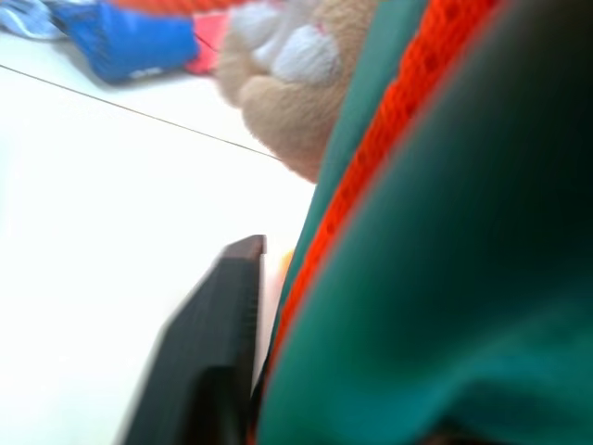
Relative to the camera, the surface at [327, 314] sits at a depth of 6.8cm.
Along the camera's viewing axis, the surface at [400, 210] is 6.1cm out.
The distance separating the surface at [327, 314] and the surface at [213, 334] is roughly 2.1cm.
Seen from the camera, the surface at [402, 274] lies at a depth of 6.2cm.
